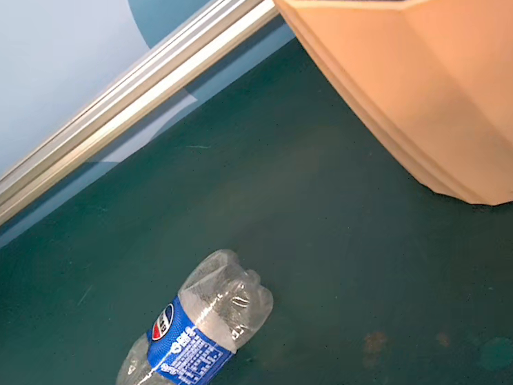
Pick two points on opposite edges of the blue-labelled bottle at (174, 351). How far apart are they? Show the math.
Actual size ≈ 5.4 cm
Opposite edges: (149, 329), (208, 381)
Apparent size = √((208 − 149)² + (381 − 329)²) = 79 px
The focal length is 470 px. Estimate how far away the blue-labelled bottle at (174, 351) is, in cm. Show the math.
Distance = focal length × actual size / apparent size = 470 × 5.4 / 79 = 32.1 cm
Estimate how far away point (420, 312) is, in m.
0.29
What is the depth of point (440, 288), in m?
0.29
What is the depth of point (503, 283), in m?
0.27
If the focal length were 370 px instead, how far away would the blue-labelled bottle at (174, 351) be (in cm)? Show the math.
Distance = focal length × actual size / apparent size = 370 × 5.4 / 79 = 25.3 cm
